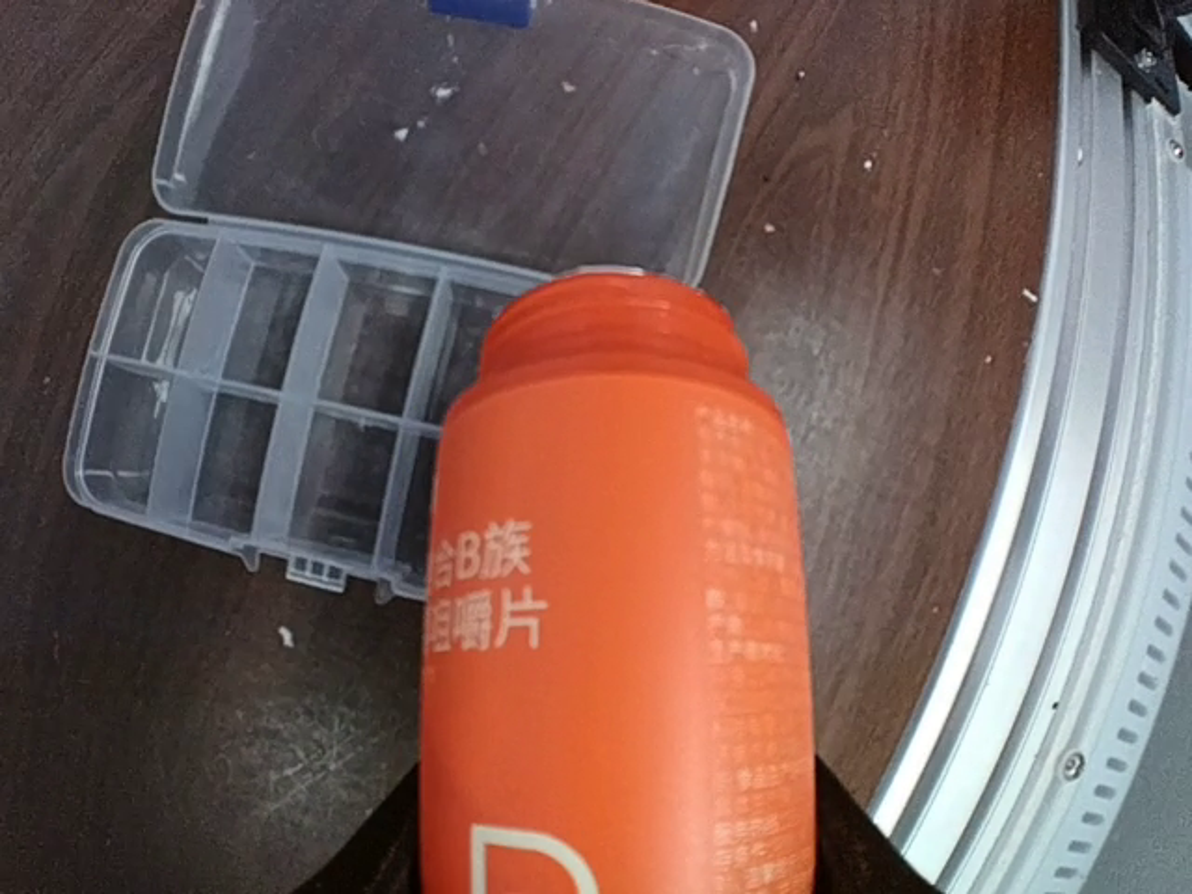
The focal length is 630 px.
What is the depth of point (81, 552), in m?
0.114
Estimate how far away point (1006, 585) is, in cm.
15.5
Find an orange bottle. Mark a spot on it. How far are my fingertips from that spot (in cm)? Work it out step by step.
Where the fingertips would meet: pixel (619, 790), depth ≈ 9.3 cm
Orange bottle: pixel (619, 745), depth ≈ 5.9 cm
Forward = object depth - fingertip depth = 5.9 - 9.3 = -3.4 cm
Right of the fingertips ≈ 0.0 cm
Down from the fingertips ≈ -2.5 cm
Total distance = sqrt(forward^2 + right^2 + down^2) = sqrt((-3.4)^2 + 0.0^2 + (-2.5)^2) = 4.2 cm
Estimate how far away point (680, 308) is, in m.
0.087
